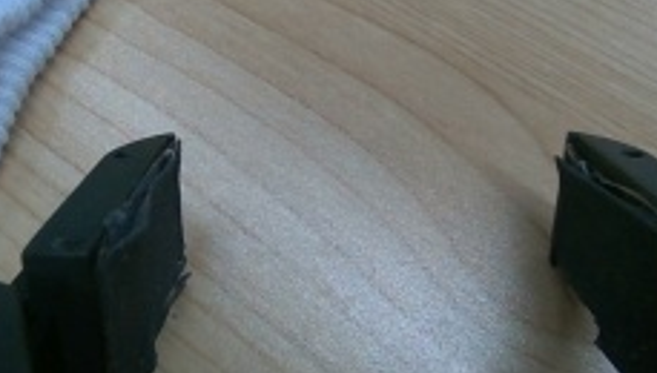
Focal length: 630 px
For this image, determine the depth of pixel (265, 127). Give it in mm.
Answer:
It's about 118mm away.
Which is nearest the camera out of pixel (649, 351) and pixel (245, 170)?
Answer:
Closer: pixel (649, 351)
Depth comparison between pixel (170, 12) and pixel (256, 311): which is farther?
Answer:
Pixel (170, 12) is further away.
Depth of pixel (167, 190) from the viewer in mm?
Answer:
Somewhere near 84mm.
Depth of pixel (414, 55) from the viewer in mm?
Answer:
Looks like 125mm.
